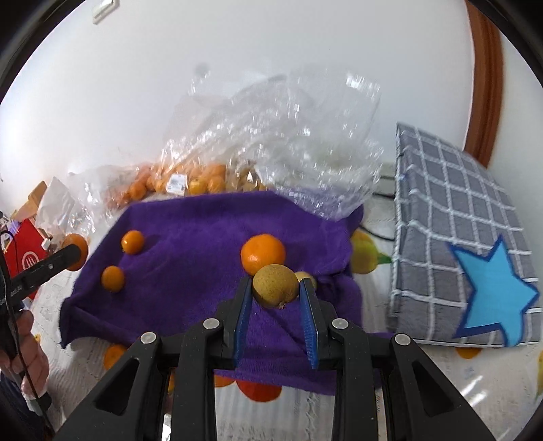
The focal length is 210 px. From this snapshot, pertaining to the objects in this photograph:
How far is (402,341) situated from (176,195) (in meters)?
0.383

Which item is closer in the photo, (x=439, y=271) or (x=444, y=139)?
(x=439, y=271)

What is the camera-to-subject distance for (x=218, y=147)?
0.349 metres

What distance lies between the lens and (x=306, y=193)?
24.0 cm

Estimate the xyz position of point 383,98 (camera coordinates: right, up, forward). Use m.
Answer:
(0.207, 0.252, 0.302)

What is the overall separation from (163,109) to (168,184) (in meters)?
0.172

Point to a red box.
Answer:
[22,257]

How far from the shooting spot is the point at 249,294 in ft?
0.350

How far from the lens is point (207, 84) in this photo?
313mm

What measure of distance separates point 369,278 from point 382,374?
14.5cm

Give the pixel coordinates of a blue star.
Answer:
[496, 287]

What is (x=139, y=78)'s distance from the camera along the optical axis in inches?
11.27

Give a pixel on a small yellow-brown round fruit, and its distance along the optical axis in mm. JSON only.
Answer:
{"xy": [275, 287], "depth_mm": 109}

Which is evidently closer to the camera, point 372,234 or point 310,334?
point 310,334

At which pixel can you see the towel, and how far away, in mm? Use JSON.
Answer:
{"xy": [189, 237], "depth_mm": 264}

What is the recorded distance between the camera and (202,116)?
34.0 centimetres

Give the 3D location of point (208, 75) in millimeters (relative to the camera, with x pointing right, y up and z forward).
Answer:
(-126, 292, 301)

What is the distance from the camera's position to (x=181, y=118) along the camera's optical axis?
1.142 feet

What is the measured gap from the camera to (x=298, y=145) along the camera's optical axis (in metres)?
0.270

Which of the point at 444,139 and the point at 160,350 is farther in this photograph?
the point at 444,139

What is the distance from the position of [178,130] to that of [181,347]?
414 millimetres
